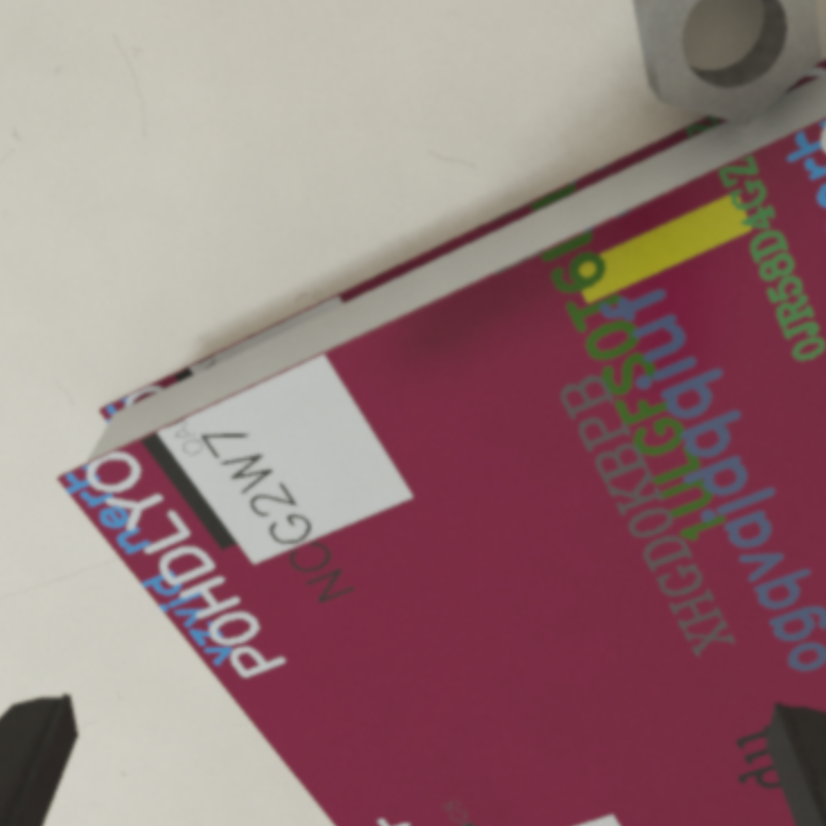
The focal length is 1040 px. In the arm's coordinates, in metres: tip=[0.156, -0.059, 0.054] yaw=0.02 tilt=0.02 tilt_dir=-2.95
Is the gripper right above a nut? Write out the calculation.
Nut: at (772, 48)
Where the gripper would land: (429, 511)
Error right in the picture ≈ 0.042 m
Error up in the picture ≈ 0.060 m
Picture right, in the arm's axes = (cos(yaw), sin(yaw)) = (cos(0.02), sin(0.02)) = (1.000, 0.020)
Picture up, in the arm's axes = (-sin(yaw), cos(yaw)) = (-0.020, 1.000)
Move = error right · picture right + error up · picture up = 0.042 · (1.000, 0.020) + 0.060 · (-0.020, 1.000) = (0.041, 0.061) m
Target = tip + move = (0.156, -0.059) + (0.041, 0.061) = (0.197, 0.002) m
Length of the move = √(0.041² + 0.061²) = 0.073 m
Lined up (within 0.02 m)? 0.073 ≥ 0.02, so no
